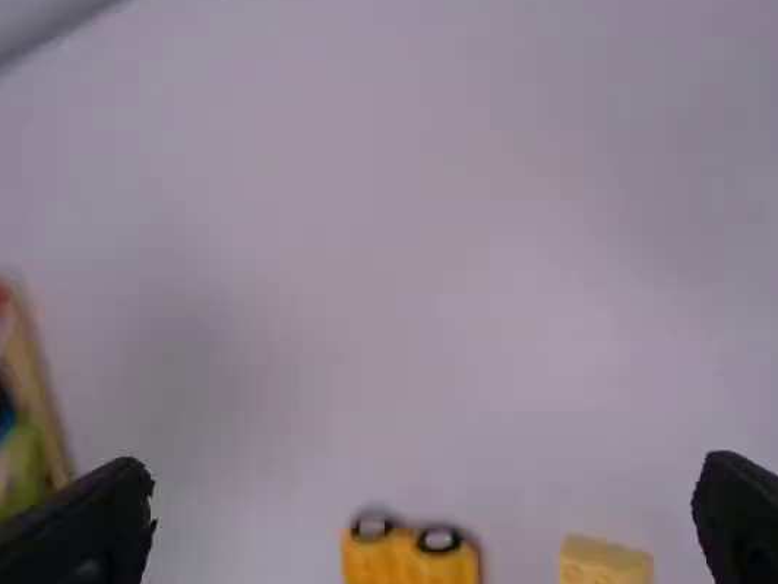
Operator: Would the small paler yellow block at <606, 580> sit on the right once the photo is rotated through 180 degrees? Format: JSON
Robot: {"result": "no"}
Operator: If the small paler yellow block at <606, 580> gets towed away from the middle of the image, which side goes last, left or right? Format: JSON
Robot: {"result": "left"}
